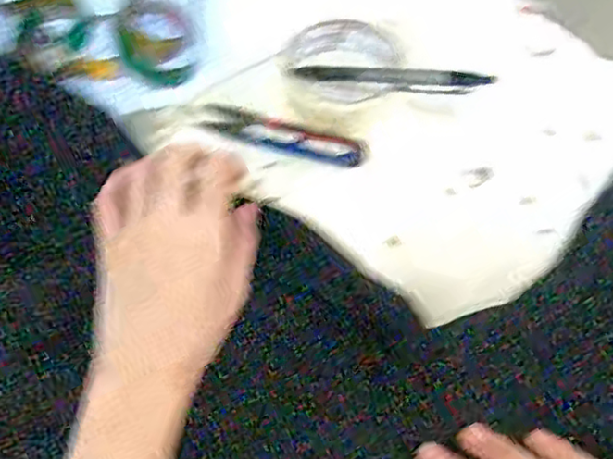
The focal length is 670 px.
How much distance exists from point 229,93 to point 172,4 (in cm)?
9.4

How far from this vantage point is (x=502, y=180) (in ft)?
1.41

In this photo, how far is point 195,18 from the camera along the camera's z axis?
1.646ft

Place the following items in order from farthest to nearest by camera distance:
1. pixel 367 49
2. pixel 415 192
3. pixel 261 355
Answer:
pixel 367 49 → pixel 415 192 → pixel 261 355

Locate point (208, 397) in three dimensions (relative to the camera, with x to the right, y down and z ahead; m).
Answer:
(-0.050, 0.086, 0.335)

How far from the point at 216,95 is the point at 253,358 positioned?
0.658 ft

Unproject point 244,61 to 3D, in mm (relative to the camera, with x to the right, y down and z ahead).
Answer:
(-44, -120, 483)

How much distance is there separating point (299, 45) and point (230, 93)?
0.06 m

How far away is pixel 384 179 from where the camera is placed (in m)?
0.43

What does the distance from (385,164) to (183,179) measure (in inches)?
5.61

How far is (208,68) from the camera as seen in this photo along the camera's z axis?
47.9cm

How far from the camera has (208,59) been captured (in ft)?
1.59

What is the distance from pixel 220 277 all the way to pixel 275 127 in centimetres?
13.8

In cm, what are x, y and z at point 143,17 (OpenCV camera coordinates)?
(-11.9, -15.4, 49.0)

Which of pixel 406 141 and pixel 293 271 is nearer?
pixel 293 271

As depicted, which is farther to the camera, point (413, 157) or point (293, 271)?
point (413, 157)

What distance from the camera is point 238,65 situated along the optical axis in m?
0.48

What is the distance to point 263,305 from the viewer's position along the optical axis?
14.43 inches

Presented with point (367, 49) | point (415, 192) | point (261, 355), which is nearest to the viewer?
point (261, 355)

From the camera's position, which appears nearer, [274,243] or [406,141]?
[274,243]

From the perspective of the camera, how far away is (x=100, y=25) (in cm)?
47.5

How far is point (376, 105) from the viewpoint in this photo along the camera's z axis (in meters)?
0.45
